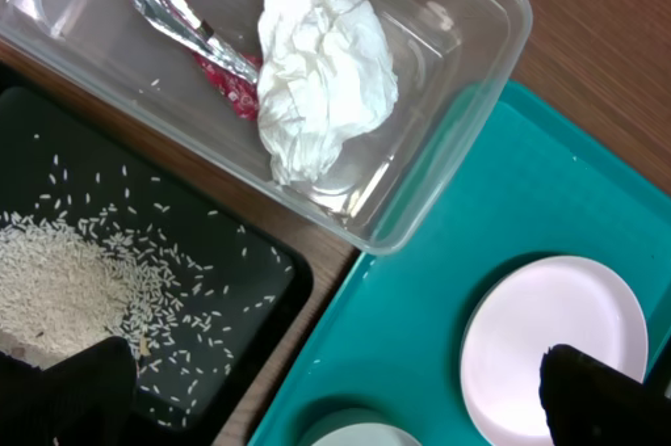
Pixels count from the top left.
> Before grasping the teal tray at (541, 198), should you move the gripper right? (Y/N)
Y.
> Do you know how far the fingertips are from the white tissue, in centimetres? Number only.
23.6
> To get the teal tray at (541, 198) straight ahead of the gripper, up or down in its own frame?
down
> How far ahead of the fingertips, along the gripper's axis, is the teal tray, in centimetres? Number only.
28.1
